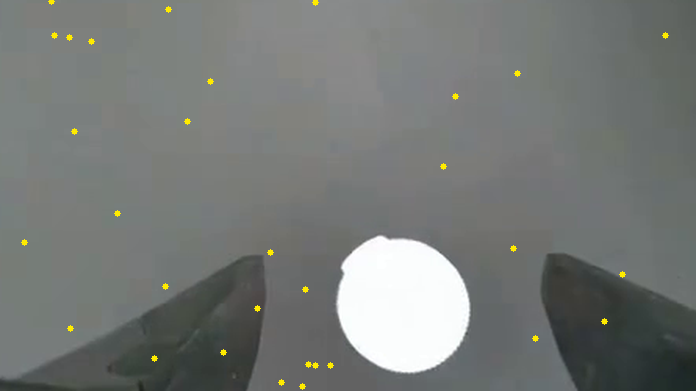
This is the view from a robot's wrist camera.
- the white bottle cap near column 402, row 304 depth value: 108mm
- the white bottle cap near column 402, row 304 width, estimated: 29mm
